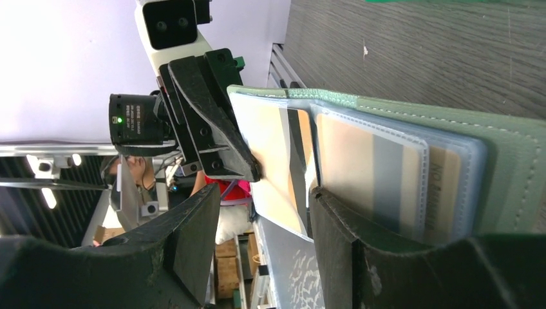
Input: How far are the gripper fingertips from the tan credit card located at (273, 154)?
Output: 1.0 inches
